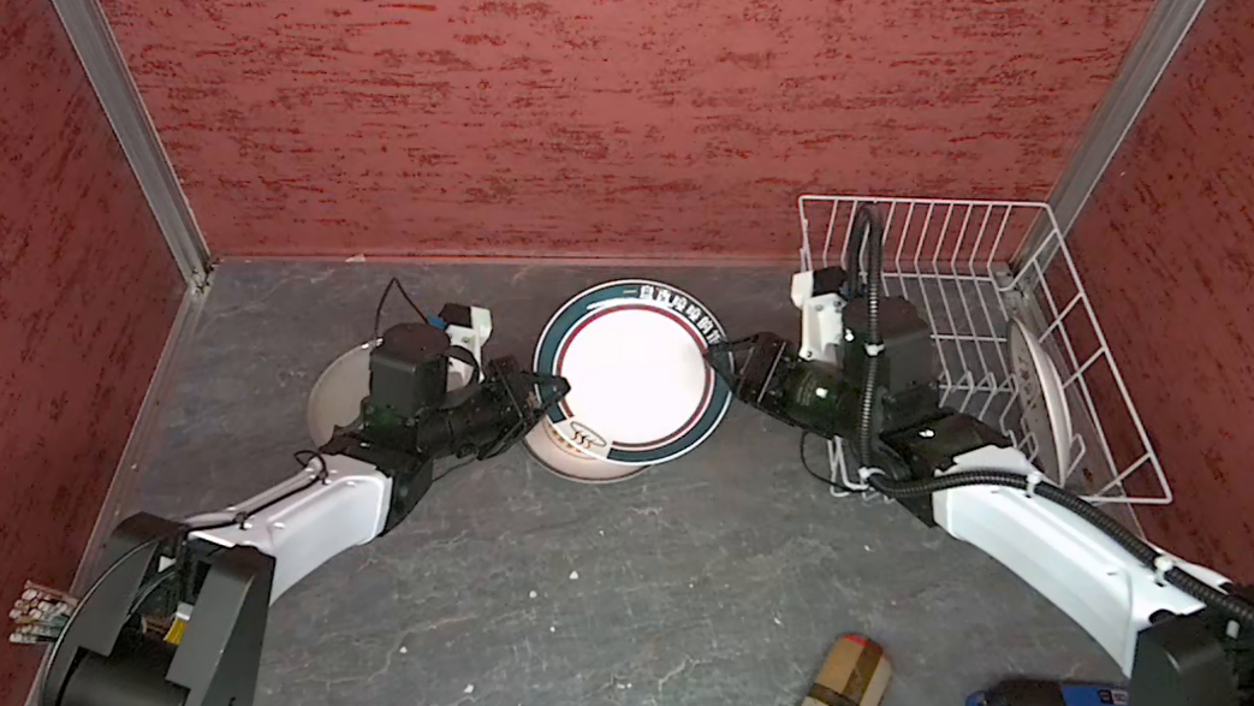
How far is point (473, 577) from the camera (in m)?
0.943
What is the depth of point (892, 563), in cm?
96.4
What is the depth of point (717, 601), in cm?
92.6
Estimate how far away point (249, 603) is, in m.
0.474
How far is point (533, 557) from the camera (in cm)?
95.8
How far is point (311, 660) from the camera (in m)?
0.879
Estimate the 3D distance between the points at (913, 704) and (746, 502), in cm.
26.6
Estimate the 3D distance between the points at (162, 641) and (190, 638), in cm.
3.1
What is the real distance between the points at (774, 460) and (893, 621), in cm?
22.2
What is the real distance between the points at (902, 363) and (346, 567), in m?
0.617
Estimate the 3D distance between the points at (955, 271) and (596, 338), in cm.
60.3
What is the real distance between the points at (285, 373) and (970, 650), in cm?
85.8
